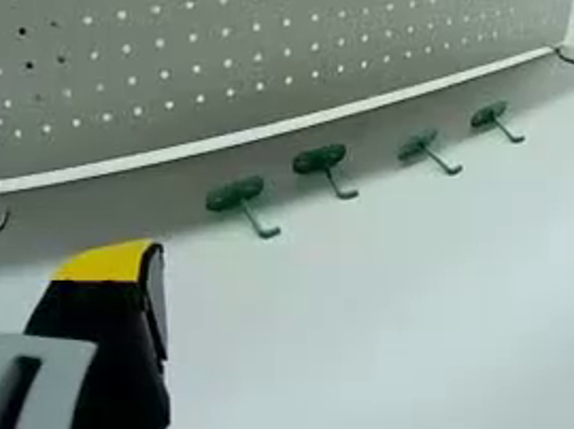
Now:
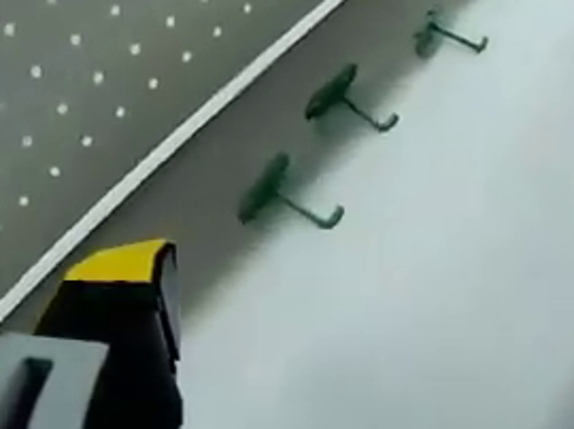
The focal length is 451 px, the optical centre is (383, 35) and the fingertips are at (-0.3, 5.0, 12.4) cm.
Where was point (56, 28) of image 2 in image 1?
[118, 35]
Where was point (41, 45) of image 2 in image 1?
[104, 41]
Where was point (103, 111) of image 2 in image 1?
[126, 104]
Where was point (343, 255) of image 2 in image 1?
[274, 264]
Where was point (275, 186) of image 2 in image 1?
[243, 198]
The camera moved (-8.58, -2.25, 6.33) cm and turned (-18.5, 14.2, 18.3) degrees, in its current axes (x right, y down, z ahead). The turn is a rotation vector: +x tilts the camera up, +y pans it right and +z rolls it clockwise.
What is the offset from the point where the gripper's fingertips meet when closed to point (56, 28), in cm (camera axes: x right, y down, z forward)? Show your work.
Same point in image 1: (118, 35)
Lens distortion: too large to triangulate
Depth by eye ≈ 16.9 cm
Right of the camera ≈ -15.2 cm
Down from the camera ≈ -0.3 cm
From the fingertips = (right, down, depth) − fingertips = (-15.2, -0.3, 16.9) − (-0.3, 5.0, 12.4) = (-14.9, -5.3, 4.5) cm
Is that point where the fingertips would close? no
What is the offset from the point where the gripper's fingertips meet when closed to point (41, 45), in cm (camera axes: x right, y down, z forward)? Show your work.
Same point in image 1: (104, 41)
Lens distortion: too large to triangulate
Depth by eye ≈ 16.3 cm
Right of the camera ≈ -15.7 cm
Down from the camera ≈ 0.5 cm
From the fingertips = (right, down, depth) − fingertips = (-15.7, 0.5, 16.3) − (-0.3, 5.0, 12.4) = (-15.4, -4.5, 3.9) cm
Is that point where the fingertips would close? no
